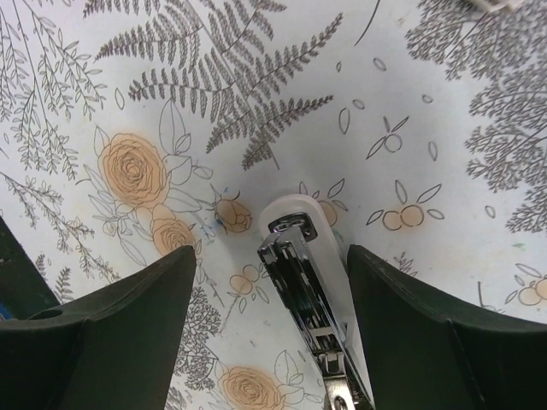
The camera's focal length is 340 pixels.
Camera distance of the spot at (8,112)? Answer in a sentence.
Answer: Along the camera's viewing axis, the spot at (8,112) is 18.1cm out.
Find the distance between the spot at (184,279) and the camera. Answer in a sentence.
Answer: The camera is separated from the spot at (184,279) by 13.2cm.
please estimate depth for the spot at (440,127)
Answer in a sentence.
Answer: The range from the camera to the spot at (440,127) is 12.4cm.
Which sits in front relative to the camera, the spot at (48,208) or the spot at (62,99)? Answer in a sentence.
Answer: Between the spot at (48,208) and the spot at (62,99), the one that comes first in depth is the spot at (62,99).
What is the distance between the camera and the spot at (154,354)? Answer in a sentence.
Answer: From the lens, the spot at (154,354) is about 10.0cm away.
